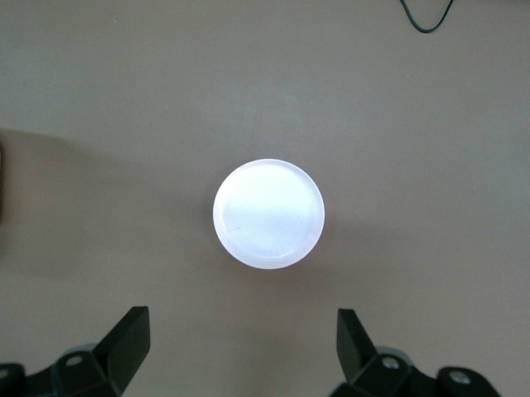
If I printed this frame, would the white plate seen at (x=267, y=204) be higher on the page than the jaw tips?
Yes.

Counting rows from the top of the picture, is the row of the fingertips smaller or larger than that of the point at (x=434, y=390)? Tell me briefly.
The row number is smaller for the fingertips.

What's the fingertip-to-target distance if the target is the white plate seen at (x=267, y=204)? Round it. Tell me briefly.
I estimate 38 centimetres.

